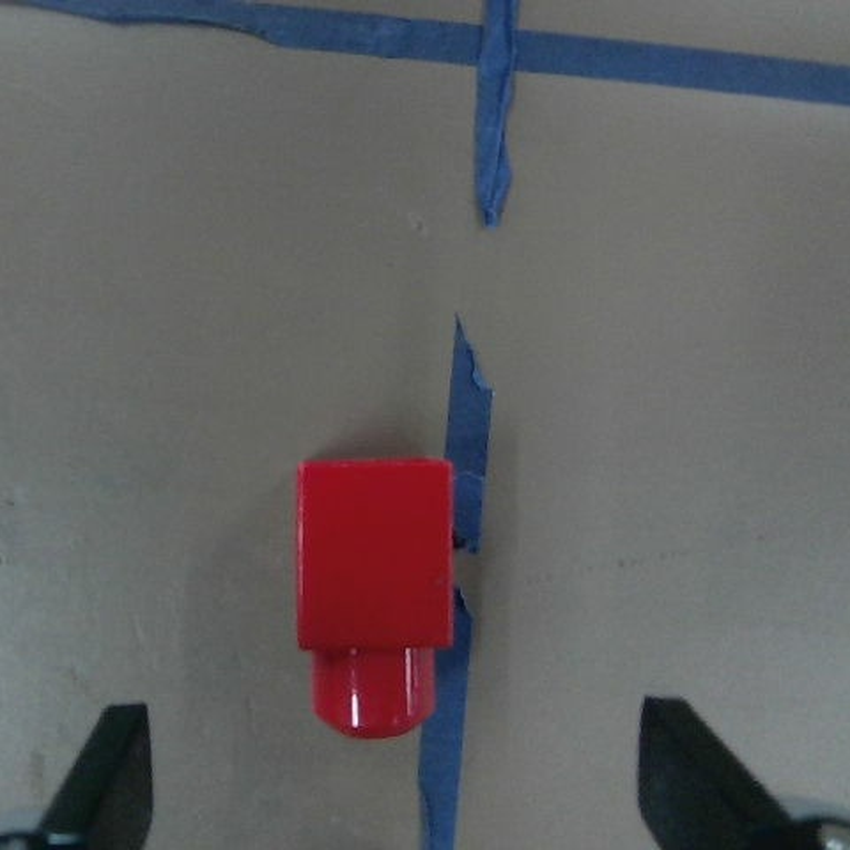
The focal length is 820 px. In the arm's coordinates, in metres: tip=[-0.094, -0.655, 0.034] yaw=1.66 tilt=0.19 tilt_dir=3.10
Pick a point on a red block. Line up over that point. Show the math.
Red block: pixel (374, 517)
Where the gripper would land: (387, 713)
Error right in the picture: about -0.002 m
Error up in the picture: about 0.040 m
Picture right, in the arm's axes = (cos(yaw), sin(yaw)) = (cos(1.66), sin(1.66)) = (-0.089, 0.996)
Picture up, in the arm's axes = (-sin(yaw), cos(yaw)) = (-0.996, -0.089)
Move = error right * picture right + error up * picture up = -0.002 * (-0.089, 0.996) + 0.040 * (-0.996, -0.089) = (-0.040, -0.006) m
New position = tip + move = (-0.094, -0.655) + (-0.040, -0.006) = (-0.134, -0.661) m
Length of the move = sqrt((-0.040)^2 + (-0.006)^2) = 0.040 m
Lined up to begin with (within 0.02 m)? 0.040 >= 0.02, so no
